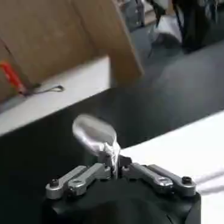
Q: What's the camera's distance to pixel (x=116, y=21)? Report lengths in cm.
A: 94.6 centimetres
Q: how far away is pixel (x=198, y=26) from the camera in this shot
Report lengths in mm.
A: 1494 millimetres
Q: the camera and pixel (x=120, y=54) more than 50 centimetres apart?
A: yes
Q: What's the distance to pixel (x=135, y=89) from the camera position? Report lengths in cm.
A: 53.6 centimetres
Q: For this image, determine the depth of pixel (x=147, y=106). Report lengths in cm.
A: 44.3 centimetres
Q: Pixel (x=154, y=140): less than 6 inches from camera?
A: no
